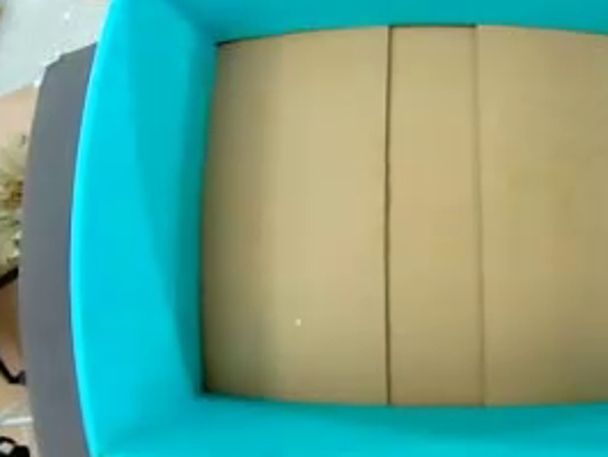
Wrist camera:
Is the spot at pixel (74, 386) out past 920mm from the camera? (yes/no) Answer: No.
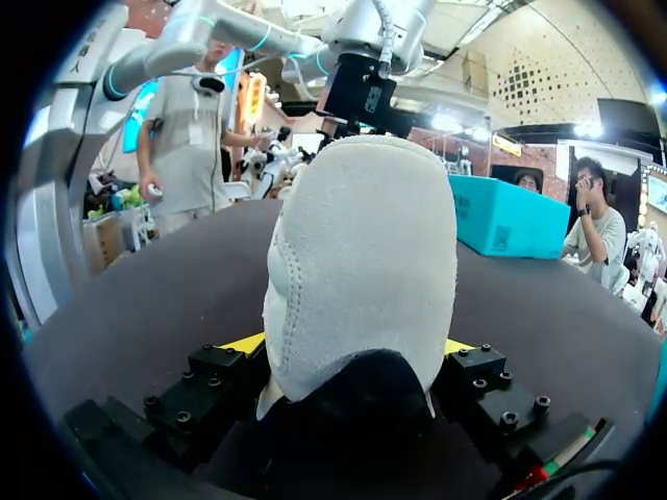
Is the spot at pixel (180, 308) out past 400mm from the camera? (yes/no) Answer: No.
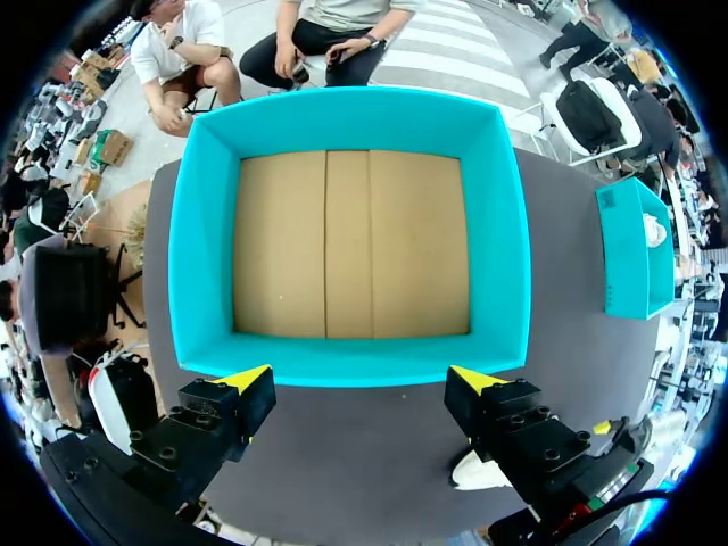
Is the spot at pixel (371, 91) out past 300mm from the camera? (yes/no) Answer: No.
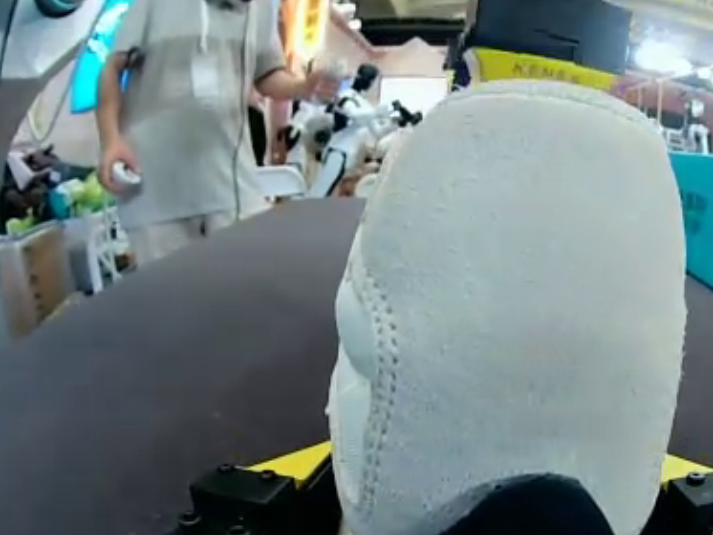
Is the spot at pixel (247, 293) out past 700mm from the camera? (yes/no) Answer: No.
